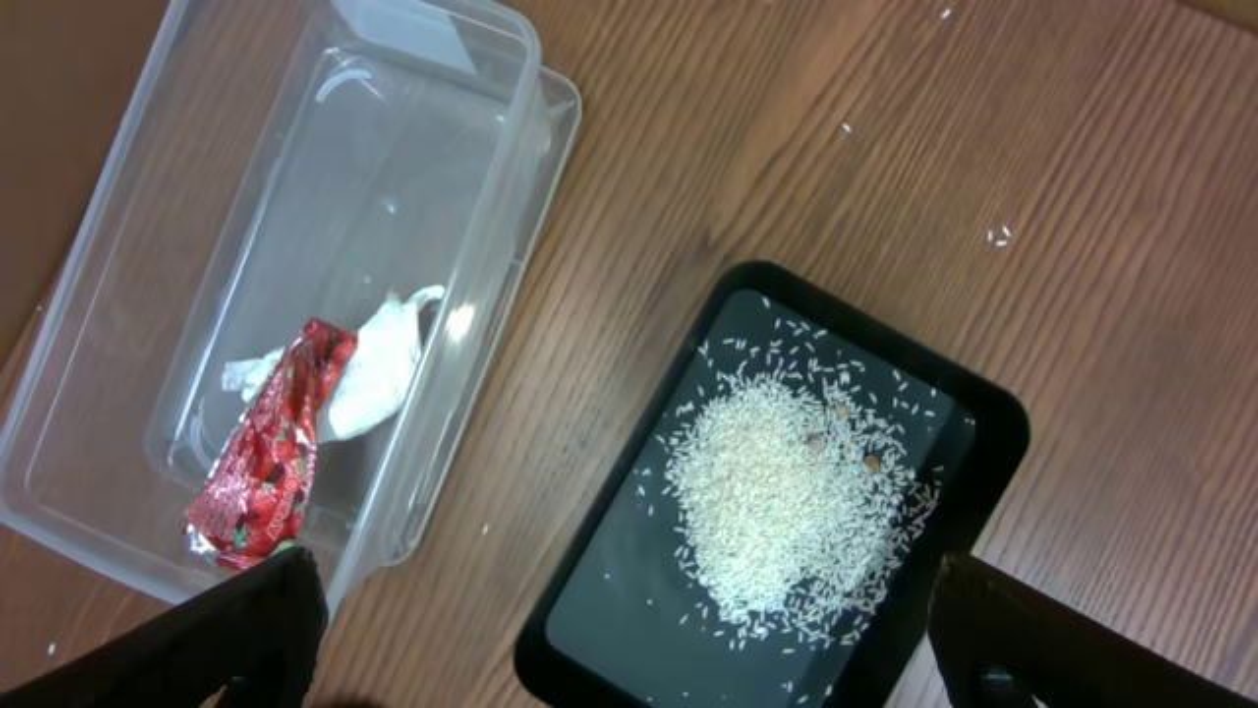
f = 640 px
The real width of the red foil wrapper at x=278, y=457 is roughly 4 centimeters.
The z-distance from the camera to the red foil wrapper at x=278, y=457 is 34 centimeters.
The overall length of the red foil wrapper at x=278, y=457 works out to 13 centimeters.
